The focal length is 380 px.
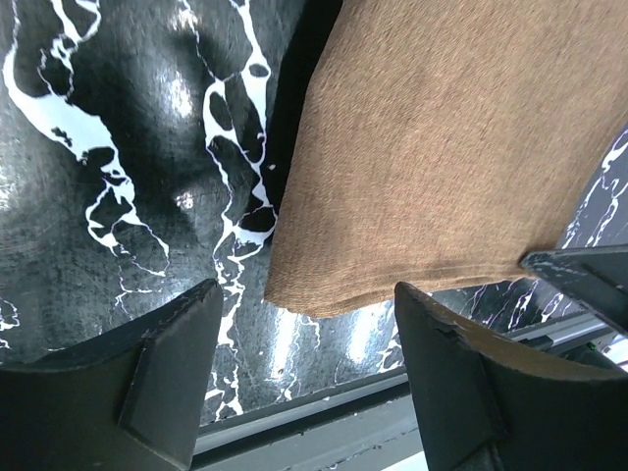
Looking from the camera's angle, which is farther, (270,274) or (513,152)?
(513,152)

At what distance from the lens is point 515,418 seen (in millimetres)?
61

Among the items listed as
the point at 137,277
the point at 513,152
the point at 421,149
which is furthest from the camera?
the point at 513,152

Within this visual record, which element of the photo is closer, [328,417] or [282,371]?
[282,371]

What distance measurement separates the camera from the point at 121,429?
0.232 feet

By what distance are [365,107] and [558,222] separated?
0.22 metres

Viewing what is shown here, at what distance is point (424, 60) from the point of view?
0.14 meters

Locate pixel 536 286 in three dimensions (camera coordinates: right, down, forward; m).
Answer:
(0.200, 0.042, 0.344)

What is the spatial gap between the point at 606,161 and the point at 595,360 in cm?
30.8

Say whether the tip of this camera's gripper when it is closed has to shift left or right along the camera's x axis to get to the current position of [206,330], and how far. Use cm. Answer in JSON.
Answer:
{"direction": "left", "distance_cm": 3.4}

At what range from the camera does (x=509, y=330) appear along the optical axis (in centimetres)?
36.8

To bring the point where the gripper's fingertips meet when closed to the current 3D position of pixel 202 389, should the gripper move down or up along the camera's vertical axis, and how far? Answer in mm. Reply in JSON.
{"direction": "down", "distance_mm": 29}

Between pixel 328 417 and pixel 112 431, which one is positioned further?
pixel 328 417

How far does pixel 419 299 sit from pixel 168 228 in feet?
0.32

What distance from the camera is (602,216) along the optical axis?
1.090 feet

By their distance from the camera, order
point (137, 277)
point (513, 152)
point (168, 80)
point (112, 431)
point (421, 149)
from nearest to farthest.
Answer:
1. point (112, 431)
2. point (168, 80)
3. point (137, 277)
4. point (421, 149)
5. point (513, 152)

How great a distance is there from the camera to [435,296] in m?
0.27

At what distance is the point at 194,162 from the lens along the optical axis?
0.466ft

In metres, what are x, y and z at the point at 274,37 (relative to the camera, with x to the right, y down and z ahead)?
(-0.014, -0.070, 0.132)

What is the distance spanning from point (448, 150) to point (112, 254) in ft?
0.52

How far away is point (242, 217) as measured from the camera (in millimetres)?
164

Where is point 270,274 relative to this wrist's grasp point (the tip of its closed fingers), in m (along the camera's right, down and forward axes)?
(-0.016, -0.005, 0.007)

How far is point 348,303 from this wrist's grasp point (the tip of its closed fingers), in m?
0.05

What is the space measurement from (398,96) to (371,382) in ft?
0.74

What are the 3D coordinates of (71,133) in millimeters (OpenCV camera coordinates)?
(-77, -33, 119)

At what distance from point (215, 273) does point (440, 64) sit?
13.0 cm

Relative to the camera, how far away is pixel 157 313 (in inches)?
4.03
